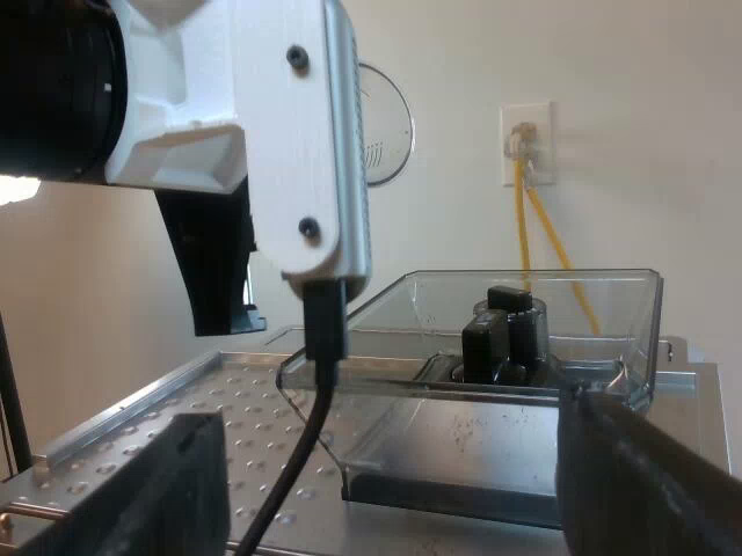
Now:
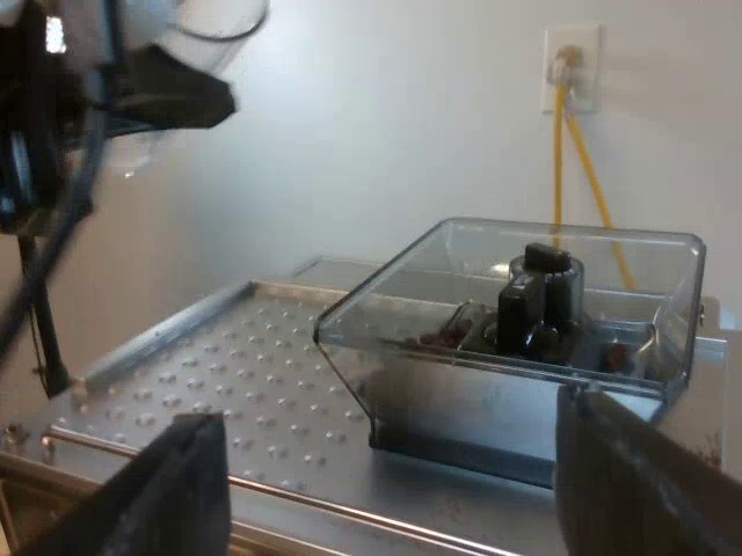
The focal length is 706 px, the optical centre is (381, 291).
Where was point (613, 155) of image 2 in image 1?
[575, 222]
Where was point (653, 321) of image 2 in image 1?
[620, 358]
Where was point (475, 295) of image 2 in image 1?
[444, 346]
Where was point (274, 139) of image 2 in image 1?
hidden
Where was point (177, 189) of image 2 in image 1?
[149, 282]
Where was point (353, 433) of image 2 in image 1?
[324, 488]
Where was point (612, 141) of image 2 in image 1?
[572, 209]
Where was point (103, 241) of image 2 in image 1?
[75, 340]
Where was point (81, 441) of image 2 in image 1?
[41, 516]
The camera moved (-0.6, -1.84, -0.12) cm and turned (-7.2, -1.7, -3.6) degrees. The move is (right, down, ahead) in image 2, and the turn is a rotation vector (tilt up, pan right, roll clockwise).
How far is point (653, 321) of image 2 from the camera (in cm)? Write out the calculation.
Match in image 1: (620, 358)
Lens distortion: small
Corrected for the turn = (620, 358) rotated by (7.2, 1.7, 3.6) degrees = (640, 285)
Shift in y = 285 − 321 = -36 px
Pixels from centre = 285 − 291 = -6 px
Depth = (focal length × move down − pixels from centre × move ahead) / shift = (706 × (-1.84) − (-6) × (-0.12)) / (-36) = (-1299.04 − 0.72) / (-36) = -1299.76 / (-36) = 36.1 cm
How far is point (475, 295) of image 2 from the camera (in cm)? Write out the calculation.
Match in image 1: (444, 346)
Lens distortion: small
Corrected for the turn = (444, 346) rotated by (7.2, 1.7, 3.6) degrees = (464, 262)
Shift in y = 262 − 295 = -33 px
Pixels from centre = 262 − 291 = -29 px
Depth = (focal length × move down − pixels from centre × move ahead) / shift = (706 × (-1.84) − (-29) × (-0.12)) / (-33) = (-1299.04 − 3.48) / (-33) = -1302.52 / (-33) = 39.5 cm
